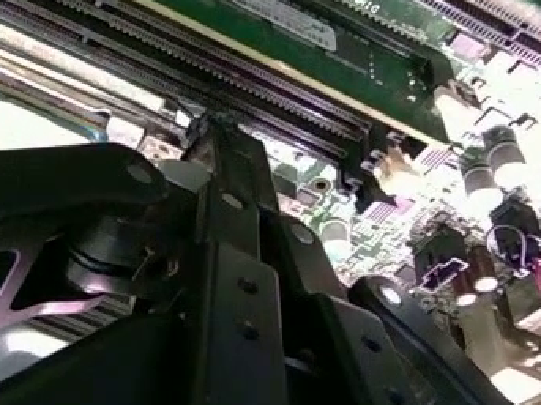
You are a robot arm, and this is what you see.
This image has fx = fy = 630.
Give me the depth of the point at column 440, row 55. 14.6 centimeters.
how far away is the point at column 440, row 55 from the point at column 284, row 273 6.6 centimeters.
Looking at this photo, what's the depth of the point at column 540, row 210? 17.8 centimeters.
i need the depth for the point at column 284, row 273 11.4 centimeters.
